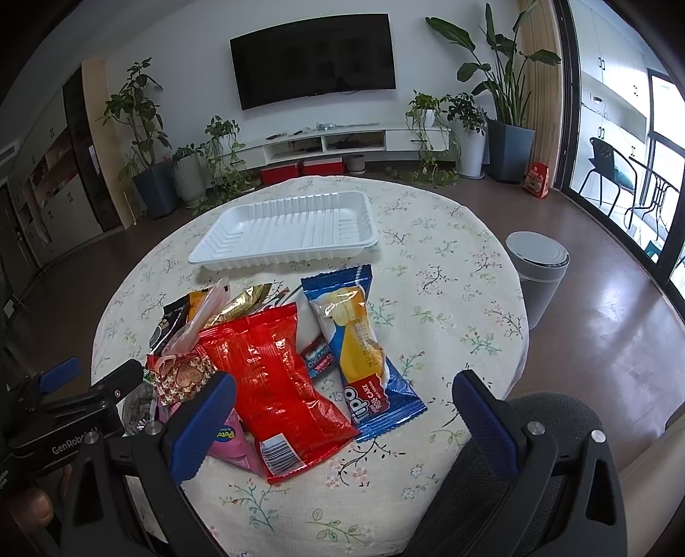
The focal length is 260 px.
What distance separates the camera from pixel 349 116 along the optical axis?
6.170 ft

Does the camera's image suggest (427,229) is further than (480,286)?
Yes

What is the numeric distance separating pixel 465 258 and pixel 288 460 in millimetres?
317

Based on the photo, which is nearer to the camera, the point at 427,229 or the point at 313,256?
the point at 313,256

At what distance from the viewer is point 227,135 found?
5.714ft

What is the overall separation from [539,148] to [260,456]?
2692mm

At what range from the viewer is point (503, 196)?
5.331ft

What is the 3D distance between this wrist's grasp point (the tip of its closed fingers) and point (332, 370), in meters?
0.103

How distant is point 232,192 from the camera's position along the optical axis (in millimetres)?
1957

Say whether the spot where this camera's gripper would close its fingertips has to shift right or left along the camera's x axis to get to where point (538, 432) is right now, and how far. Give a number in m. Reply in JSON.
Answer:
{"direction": "right", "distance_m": 0.058}

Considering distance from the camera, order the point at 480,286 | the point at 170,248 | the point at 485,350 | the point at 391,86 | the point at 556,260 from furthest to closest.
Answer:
the point at 391,86 → the point at 556,260 → the point at 170,248 → the point at 480,286 → the point at 485,350

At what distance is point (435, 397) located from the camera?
0.626 ft

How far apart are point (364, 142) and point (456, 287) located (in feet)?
6.967

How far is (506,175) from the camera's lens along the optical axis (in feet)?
5.754

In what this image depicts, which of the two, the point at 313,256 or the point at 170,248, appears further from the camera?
the point at 170,248

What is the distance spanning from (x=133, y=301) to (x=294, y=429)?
37.9 cm

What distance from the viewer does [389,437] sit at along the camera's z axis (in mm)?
174

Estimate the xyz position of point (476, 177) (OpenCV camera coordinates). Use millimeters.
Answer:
(1140, -1034, 1866)

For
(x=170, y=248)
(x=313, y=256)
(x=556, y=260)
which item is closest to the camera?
(x=313, y=256)

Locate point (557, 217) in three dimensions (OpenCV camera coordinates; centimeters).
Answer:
(159.3, -60.5, 140.3)

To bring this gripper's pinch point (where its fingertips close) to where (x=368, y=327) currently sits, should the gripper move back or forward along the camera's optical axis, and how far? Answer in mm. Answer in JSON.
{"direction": "forward", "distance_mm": 63}

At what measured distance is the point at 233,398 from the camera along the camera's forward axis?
0.327ft

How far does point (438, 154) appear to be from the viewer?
5.860 ft

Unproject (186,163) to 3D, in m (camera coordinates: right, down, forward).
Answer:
(-1.359, -1.164, 1.762)

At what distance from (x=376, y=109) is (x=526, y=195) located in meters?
1.453

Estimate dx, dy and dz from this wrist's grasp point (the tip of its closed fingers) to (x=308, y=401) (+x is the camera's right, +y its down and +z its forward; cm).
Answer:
(-2.4, 3.2, 3.4)

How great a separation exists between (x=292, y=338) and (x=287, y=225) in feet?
1.023
